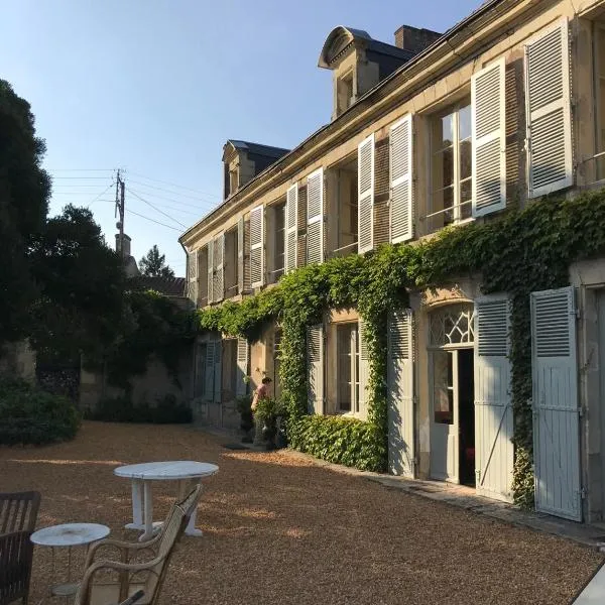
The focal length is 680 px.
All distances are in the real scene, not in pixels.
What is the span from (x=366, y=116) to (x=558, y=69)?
159 inches

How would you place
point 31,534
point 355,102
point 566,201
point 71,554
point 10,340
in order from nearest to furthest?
point 31,534
point 71,554
point 566,201
point 10,340
point 355,102

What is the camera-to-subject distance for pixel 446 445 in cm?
887

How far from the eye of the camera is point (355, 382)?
432 inches

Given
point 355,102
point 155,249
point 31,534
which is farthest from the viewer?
point 155,249

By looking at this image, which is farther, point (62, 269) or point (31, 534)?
point (62, 269)

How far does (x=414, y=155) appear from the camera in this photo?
30.8 feet

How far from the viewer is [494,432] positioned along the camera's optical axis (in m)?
7.63

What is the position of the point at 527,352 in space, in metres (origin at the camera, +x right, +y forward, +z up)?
(2.38, 7.20, -0.53)

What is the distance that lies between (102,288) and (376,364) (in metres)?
4.25

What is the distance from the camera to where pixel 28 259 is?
9188 mm

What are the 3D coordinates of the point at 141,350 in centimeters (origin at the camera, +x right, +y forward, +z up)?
(-456, 1938, -136)

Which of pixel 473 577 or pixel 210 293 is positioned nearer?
pixel 473 577

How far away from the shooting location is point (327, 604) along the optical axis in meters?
4.36

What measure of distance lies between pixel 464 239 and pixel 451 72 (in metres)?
2.42

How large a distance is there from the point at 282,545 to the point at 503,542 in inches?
74.5

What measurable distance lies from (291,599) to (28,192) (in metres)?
6.59

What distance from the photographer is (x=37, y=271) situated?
376 inches

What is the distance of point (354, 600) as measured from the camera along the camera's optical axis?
4.43 metres

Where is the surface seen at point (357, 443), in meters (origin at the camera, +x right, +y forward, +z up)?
(0.81, 10.02, -2.06)

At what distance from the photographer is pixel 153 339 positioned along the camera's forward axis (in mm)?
19172

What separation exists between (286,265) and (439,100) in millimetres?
5098
